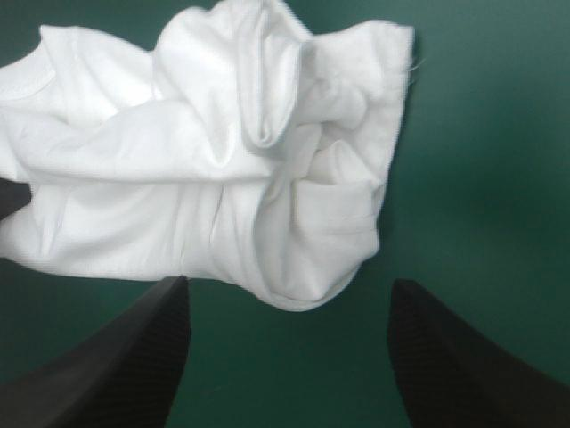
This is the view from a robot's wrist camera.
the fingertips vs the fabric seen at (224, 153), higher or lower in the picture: lower
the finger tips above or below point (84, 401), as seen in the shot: above
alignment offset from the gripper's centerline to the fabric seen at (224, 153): left 0.025m / up 0.027m
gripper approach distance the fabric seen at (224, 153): 0.063m
